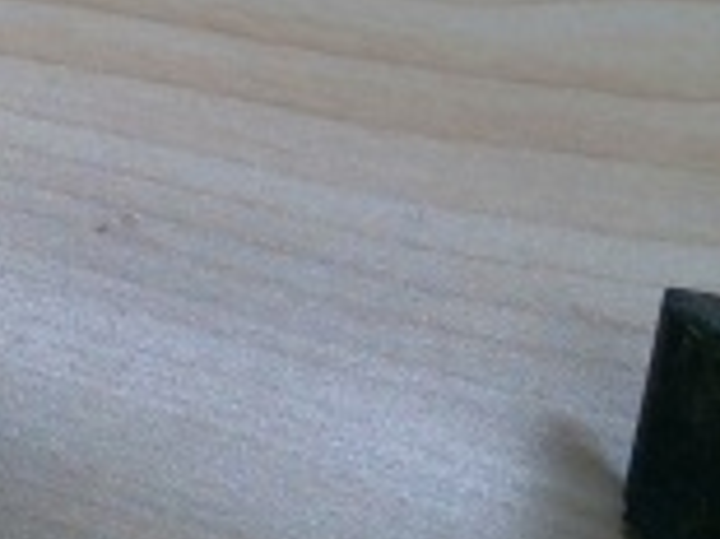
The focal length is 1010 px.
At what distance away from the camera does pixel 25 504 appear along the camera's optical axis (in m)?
0.095

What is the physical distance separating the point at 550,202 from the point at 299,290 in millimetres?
32

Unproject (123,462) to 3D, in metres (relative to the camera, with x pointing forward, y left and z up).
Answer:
(0.100, 0.024, -0.020)

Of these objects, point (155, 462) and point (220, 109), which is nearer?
point (155, 462)

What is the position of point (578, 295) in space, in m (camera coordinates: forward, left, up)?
(0.119, -0.023, -0.003)

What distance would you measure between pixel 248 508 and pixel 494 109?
6.0 cm

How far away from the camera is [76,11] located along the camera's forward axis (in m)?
0.127

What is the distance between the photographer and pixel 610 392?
0.373 feet

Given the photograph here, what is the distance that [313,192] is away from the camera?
0.393 feet

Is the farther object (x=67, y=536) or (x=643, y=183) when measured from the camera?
(x=643, y=183)

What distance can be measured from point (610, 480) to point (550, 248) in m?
0.027

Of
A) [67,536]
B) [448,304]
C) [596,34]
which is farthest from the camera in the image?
[596,34]

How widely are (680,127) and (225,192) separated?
5.7cm

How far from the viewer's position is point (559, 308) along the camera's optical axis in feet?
0.387

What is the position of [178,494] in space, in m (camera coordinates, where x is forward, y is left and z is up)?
(0.099, 0.018, -0.023)

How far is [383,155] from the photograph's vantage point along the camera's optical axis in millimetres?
124

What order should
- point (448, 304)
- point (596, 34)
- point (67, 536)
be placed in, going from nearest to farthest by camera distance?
point (67, 536) < point (448, 304) < point (596, 34)

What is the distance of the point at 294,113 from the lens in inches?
4.92

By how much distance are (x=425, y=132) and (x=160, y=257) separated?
37 millimetres

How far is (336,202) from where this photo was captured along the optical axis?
0.392ft

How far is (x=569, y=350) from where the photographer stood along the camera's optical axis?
0.379ft

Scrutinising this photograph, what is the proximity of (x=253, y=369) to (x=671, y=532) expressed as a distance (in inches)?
1.66

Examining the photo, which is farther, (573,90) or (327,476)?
(573,90)
